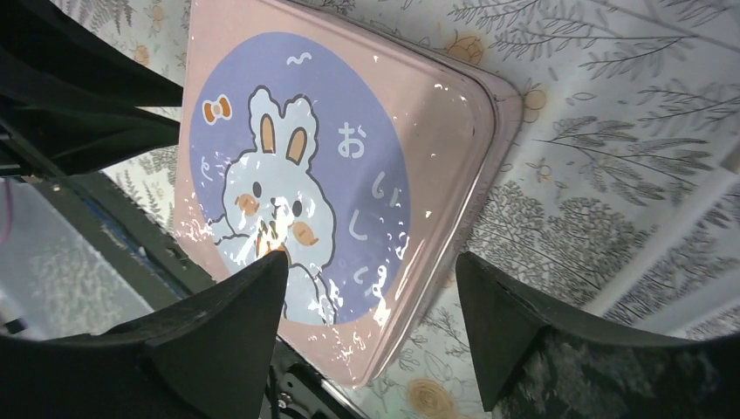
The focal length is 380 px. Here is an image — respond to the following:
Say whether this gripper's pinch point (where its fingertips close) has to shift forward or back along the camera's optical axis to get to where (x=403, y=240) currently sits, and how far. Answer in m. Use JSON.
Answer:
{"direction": "forward", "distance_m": 0.023}

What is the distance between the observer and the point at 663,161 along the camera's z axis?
0.17 m

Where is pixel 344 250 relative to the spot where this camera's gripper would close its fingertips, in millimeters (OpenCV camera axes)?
(-14, 1, 47)

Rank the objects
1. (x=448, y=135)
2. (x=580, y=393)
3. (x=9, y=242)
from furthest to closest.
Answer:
(x=9, y=242)
(x=448, y=135)
(x=580, y=393)

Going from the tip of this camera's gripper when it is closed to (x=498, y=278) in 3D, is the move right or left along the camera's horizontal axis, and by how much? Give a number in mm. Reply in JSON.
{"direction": "right", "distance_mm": 38}

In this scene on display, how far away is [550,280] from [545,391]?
15.4 cm

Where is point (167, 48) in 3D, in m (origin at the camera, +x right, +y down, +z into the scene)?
(-0.170, -0.136, 0.308)

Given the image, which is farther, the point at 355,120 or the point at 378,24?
the point at 378,24

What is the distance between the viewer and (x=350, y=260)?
196 millimetres

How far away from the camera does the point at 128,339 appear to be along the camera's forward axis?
65 millimetres

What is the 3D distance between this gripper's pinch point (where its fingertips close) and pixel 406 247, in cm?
2.8

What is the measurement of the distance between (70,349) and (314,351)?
0.641 feet

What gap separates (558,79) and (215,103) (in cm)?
18.6

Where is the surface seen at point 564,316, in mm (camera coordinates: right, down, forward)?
(43, 23, 84)

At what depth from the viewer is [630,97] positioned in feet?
0.56

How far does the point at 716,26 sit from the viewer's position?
0.495 ft

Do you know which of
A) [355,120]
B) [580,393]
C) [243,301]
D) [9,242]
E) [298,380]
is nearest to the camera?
[580,393]

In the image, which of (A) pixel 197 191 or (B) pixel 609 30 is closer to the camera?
(B) pixel 609 30

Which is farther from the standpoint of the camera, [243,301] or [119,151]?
[119,151]

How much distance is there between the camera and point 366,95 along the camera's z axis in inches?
6.36

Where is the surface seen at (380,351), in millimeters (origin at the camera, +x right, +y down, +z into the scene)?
(3, 73, 199)

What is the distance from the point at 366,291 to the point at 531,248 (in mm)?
97

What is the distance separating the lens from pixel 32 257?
59.2 cm

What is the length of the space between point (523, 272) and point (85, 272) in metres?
0.56

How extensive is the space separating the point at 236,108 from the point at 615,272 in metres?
0.22

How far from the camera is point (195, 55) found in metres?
0.22

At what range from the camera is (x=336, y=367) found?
0.722 feet
